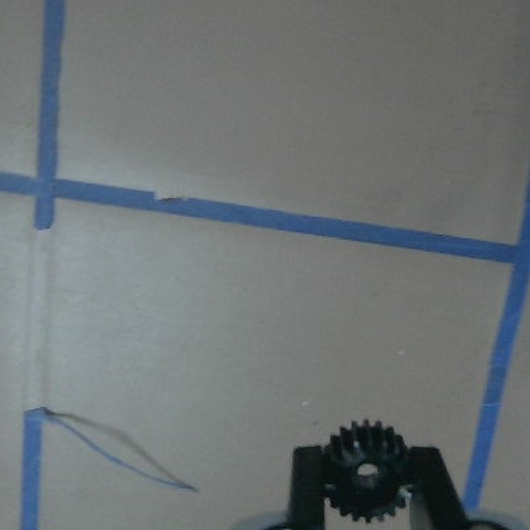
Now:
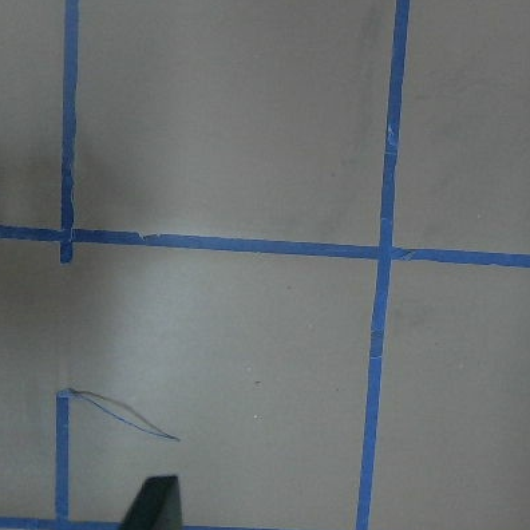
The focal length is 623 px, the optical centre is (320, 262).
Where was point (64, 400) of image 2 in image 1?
[36, 424]
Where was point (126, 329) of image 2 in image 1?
[129, 333]
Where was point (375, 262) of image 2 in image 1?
[508, 268]
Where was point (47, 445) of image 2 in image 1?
[9, 481]
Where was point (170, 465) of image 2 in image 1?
[181, 523]
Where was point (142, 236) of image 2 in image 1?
[159, 198]
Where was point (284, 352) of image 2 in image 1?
[357, 385]
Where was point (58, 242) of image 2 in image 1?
[32, 197]
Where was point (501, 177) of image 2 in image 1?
out of view
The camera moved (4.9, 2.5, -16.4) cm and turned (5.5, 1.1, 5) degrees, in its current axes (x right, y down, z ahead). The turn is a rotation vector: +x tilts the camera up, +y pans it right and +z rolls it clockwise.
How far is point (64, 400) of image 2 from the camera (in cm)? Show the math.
In image 1: (36, 424)
Lens distortion: small
Corrected for the turn = (36, 424) rotated by (-5.5, -1.1, -5) degrees = (30, 517)
Shift in y = 517 - 400 = 117 px
Pixels from centre = 517 - 262 = 255 px
Depth = (focal length * move down - pixels from centre * move ahead) / shift = (623 * 2.5 - 255 * (-16.4)) / 117 = (1557.5 - (-4182)) / 117 = 5739.5 / 117 = 49.1 cm
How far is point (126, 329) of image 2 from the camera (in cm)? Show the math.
In image 1: (129, 333)
Lens distortion: small
Corrected for the turn = (129, 333) rotated by (-5.5, -1.1, -5) degrees = (122, 412)
Shift in y = 412 - 329 = 83 px
Pixels from centre = 412 - 262 = 150 px
Depth = (focal length * move down - pixels from centre * move ahead) / shift = (623 * 2.5 - 150 * (-16.4)) / 83 = (1557.5 - (-2460)) / 83 = 4017.5 / 83 = 48.4 cm
